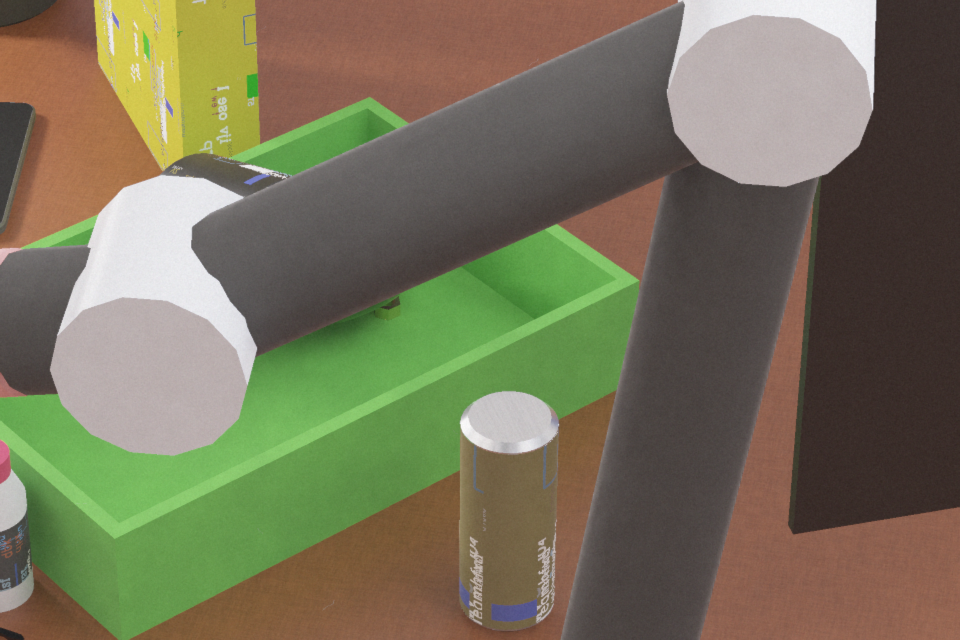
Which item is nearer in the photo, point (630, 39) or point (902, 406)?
point (630, 39)

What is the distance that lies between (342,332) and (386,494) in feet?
0.56

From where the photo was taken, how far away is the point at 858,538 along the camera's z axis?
6.614ft

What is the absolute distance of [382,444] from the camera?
78.94 inches

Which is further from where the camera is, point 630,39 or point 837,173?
point 837,173

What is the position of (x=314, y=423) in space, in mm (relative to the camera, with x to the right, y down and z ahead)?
(-99, 62, 2093)

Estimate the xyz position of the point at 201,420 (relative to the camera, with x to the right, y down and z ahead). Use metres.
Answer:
(-0.117, 0.042, 1.471)

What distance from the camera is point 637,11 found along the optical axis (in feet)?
8.14

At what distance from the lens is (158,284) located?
1.44m

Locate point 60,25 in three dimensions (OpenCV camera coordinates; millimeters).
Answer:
(-295, -207, 2461)

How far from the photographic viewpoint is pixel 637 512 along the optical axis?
1575 mm

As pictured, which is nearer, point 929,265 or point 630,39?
point 630,39

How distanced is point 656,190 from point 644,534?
2.444ft

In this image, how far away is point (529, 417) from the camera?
1.89 m

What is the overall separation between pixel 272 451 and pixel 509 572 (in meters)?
0.15

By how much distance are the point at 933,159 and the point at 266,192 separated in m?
0.37

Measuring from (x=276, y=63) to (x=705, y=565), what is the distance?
90.5 centimetres

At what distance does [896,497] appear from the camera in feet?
5.94

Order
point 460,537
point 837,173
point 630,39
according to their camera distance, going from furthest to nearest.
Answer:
point 460,537 > point 837,173 > point 630,39

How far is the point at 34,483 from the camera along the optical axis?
194.9 centimetres

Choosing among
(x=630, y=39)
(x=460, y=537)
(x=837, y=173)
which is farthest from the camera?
(x=460, y=537)

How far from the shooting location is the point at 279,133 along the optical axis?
235.2 cm

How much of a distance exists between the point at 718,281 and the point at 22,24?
3.525ft
